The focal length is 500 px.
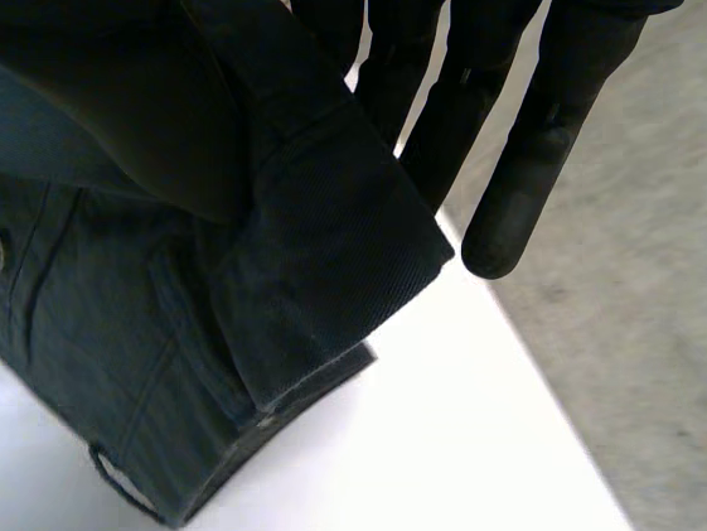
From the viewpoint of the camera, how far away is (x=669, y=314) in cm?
56.5

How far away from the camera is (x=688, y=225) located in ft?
1.798

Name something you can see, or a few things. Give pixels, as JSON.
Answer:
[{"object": "cloth", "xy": [315, 215]}]

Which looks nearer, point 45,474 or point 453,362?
point 45,474

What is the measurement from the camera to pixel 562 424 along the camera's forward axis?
0.625 metres

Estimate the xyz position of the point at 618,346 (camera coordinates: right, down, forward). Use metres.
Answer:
(0.315, 0.096, 0.599)

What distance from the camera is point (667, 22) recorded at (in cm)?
54.6

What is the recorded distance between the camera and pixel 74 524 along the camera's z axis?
23.1cm

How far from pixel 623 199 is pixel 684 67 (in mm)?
150

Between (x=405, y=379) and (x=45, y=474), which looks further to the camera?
(x=405, y=379)

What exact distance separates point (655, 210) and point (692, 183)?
1.69 inches

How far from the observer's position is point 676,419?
0.568 m

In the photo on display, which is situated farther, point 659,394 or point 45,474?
point 659,394

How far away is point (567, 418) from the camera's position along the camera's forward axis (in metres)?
0.639

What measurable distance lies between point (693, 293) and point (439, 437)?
12.63 inches

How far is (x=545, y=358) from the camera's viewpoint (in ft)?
2.144

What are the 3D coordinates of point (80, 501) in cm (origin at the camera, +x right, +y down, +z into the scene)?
(-13.3, 11.5, 23.6)

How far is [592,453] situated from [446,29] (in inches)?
23.58
